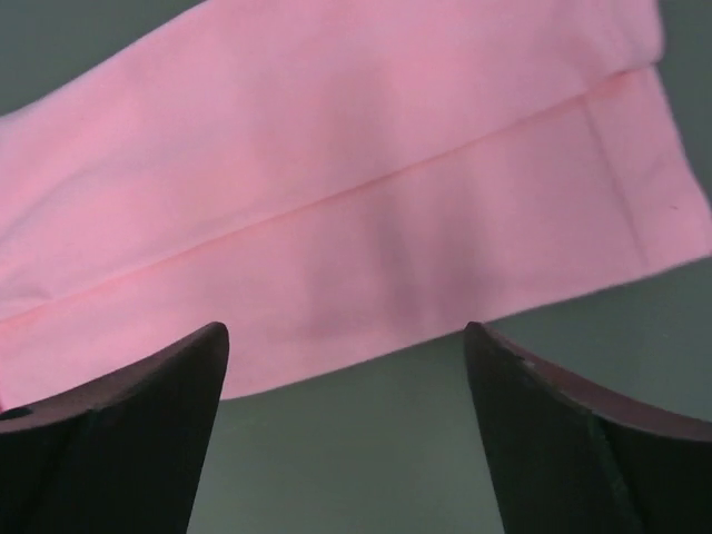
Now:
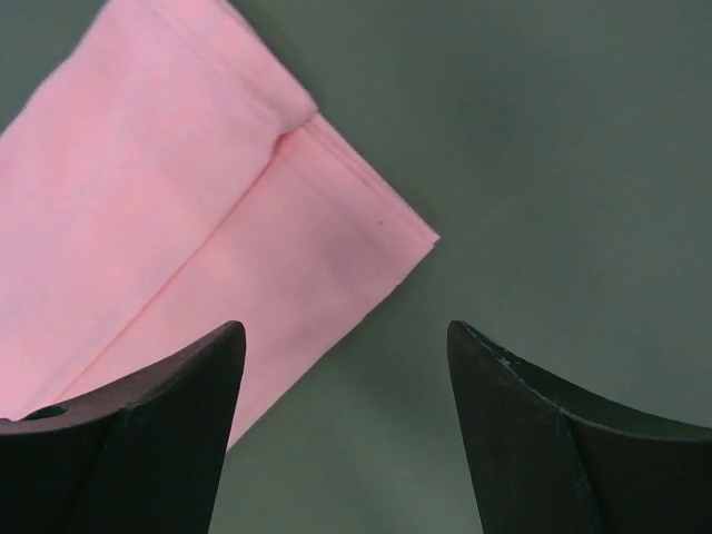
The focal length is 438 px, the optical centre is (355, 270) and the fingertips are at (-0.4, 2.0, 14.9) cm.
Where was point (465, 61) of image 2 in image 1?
out of view
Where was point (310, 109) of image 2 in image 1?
[657, 57]
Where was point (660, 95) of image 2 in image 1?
out of view
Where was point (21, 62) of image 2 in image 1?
out of view
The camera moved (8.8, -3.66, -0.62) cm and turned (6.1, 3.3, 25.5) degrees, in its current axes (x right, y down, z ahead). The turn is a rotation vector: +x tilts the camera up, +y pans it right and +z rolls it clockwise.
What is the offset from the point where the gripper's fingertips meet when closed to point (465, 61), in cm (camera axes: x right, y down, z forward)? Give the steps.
Match in image 1: out of view, so can't triangulate
Estimated depth ≈ 18.6 cm
Right of the camera = (x - centre x) × depth / focal length = (465 - 355) × 18.6 / 438 = 4.7 cm
Down from the camera = (y - centre y) × depth / focal length = (61 - 270) × 18.6 / 438 = -8.9 cm
From the fingertips = (right, down, depth) - fingertips = (4.7, -8.9, 18.6) - (-0.4, 2.0, 14.9) = (5.1, -10.9, 3.7) cm
Would closing now pinch that exact spot? no
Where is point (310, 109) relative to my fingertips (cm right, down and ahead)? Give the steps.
Match in image 1: (657, 57)
Lens distortion: small
Without the rotation = (657, 57) rotated by (-6.1, -3.3, -25.5) degrees = (507, 23)
Shift in x = 507 - 310 = 197 px
Pixels from centre = 507 - 355 = 152 px
Depth = (focal length × move right - pixels from centre × move ahead) / shift = (438 × 8.8 - 152 × (-0.62)) / 197 = (3854.4 - (-94.24)) / 197 = 3948.64 / 197 = 20.0 cm
Right of the camera = (x - centre x) × depth / focal length = (310 - 355) × 20.0 / 438 = -2.1 cm
Down from the camera = (y - centre y) × depth / focal length = (109 - 270) × 20.0 / 438 = -7.4 cm
From the fingertips = (right, down, depth) - fingertips = (-2.1, -7.4, 20.0) - (-0.4, 2.0, 14.9) = (-1.7, -9.4, 5.1) cm
Would closing now pinch that exact spot? no
